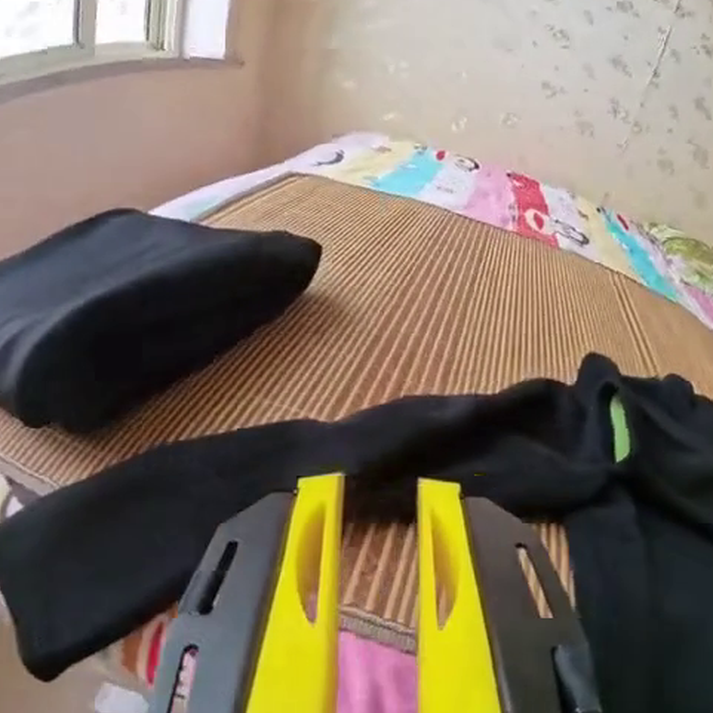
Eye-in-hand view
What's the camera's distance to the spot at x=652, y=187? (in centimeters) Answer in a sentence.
Its depth is about 129.2 cm.
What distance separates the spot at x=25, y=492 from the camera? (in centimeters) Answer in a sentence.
I'd estimate 26.2 cm.
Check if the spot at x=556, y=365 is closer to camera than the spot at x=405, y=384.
No
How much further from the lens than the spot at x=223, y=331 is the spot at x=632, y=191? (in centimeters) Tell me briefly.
Approximately 93.1 cm.
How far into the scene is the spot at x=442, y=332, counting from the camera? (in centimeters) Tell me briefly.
Roughly 49.5 cm from the viewpoint.
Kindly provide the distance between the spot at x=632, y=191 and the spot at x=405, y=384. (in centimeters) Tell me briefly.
Approximately 148.4 cm.
